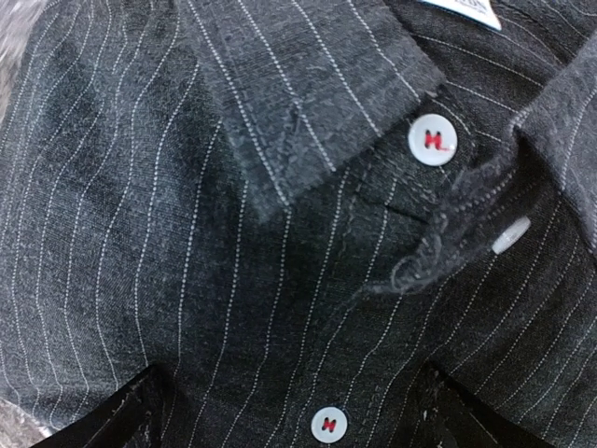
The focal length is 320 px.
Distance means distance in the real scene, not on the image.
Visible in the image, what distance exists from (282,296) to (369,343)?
33mm

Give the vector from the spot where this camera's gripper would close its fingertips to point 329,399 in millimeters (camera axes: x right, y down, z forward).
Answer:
(14, 10, 8)

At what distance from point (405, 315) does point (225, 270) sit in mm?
62

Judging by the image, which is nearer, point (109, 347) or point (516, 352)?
point (516, 352)

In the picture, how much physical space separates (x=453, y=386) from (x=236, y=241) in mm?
82

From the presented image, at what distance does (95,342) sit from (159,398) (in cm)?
4.9

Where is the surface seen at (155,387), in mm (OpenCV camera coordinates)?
(-43, 52, 87)

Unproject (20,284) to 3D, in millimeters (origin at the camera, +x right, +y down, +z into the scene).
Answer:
(-133, 30, 118)

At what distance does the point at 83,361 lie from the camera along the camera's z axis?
0.117 m

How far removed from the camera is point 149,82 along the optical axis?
107 mm

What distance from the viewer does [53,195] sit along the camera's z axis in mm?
109

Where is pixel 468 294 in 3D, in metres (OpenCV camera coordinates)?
(0.060, 0.023, 0.094)

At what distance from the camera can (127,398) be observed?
0.070 meters

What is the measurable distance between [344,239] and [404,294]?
0.026m

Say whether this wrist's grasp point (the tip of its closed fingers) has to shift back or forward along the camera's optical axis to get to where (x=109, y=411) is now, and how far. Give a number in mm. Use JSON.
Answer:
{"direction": "back", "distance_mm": 31}

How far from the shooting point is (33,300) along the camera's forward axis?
11.9cm

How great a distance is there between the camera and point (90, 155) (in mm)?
109

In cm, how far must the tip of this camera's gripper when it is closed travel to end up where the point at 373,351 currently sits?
2.9

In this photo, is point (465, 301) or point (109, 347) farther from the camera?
point (109, 347)

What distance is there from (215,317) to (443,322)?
79 mm

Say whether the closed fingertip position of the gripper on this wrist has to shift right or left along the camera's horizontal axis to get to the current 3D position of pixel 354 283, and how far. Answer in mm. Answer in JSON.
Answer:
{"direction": "right", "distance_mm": 20}

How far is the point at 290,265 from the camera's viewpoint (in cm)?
10.4

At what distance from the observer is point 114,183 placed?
10.7 centimetres

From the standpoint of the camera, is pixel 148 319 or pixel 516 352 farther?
pixel 148 319

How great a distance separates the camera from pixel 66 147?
0.110 metres
